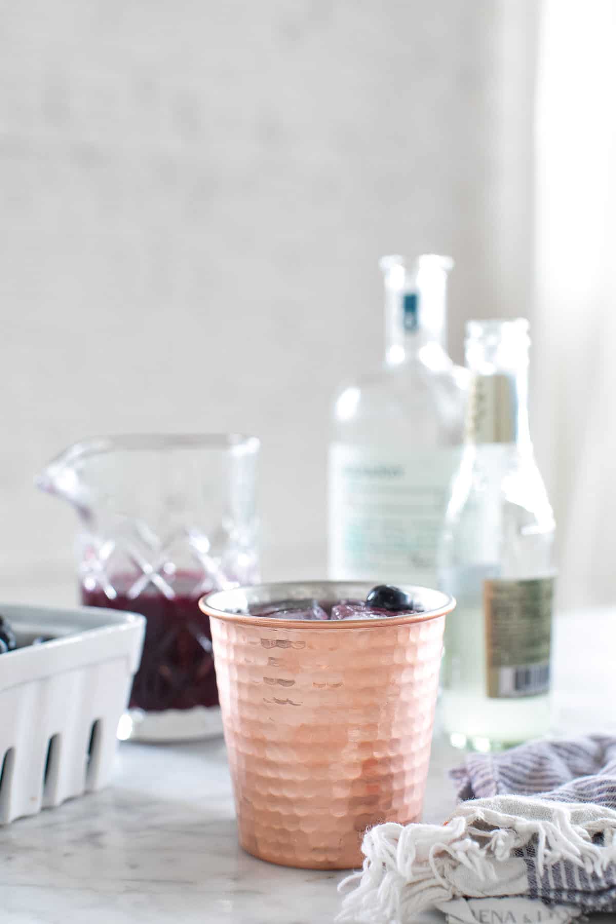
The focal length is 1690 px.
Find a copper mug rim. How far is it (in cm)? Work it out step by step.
Position in the image: (316, 591)
Edges: (198, 602), (454, 604)
Size in the image = sqrt((454 - 198)^2 + (604 - 602)^2) = 256 px
Actual size ≈ 9.5 cm
Distance = focal length * actual size / size in the image = 1690 * 9.5 / 256 = 62.7 cm
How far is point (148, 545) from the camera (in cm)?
75.4
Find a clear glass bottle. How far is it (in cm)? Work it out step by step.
Position in the image: (499, 554)
Edges: (495, 747), (499, 322)
Size in the image = sqrt((499 - 495)^2 + (747 - 322)^2) = 425 px
Actual size ≈ 18.5 cm
Distance = focal length * actual size / size in the image = 1690 * 18.5 / 425 = 73.6 cm
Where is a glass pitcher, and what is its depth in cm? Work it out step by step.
Position in the image: (165, 556)
Edges: (153, 437), (178, 739)
Size in the image = sqrt((178 - 153)^2 + (739 - 437)^2) = 303 px
Actual size ≈ 13.6 cm
Distance = focal length * actual size / size in the image = 1690 * 13.6 / 303 = 75.9 cm
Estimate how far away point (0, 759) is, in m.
0.62
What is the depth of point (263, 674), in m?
0.59
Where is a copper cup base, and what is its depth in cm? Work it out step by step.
Position in the image: (339, 862)
Edges: (247, 853), (420, 820)
Size in the image = sqrt((420 - 247)^2 + (853 - 820)^2) = 176 px
Actual size ≈ 6.2 cm
Distance = focal length * actual size / size in the image = 1690 * 6.2 / 176 = 59.5 cm
